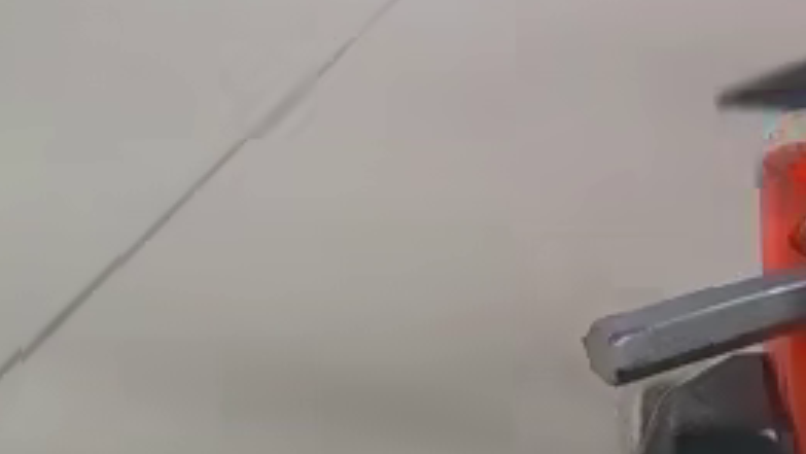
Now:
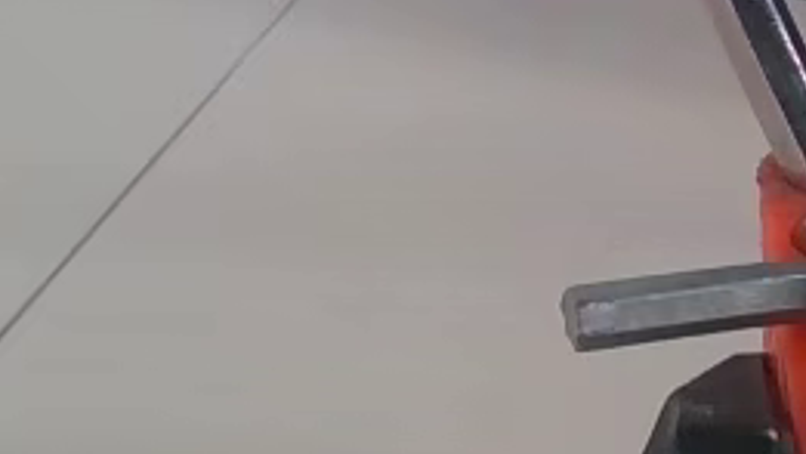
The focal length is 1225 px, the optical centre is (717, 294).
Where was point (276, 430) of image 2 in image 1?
[406, 315]
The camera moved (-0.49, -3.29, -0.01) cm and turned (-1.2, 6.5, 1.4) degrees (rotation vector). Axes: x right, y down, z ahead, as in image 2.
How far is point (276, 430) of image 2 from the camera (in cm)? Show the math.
Match in image 1: (406, 315)
Lens distortion: small
With the camera's turn undone = (406, 315) rotated by (1.2, -6.5, -1.4) degrees = (253, 299)
Disparity in y = 299 - 430 = -131 px
Pixels from centre = 299 - 294 = 5 px
Depth = (focal length * move down - pixels from centre * move ahead) / disparity = (1225 * (-3.29) - 5 * (-0.01)) / (-131) = (-4030.25 - (-0.05)) / (-131) = -4030.2 / (-131) = 30.8 cm
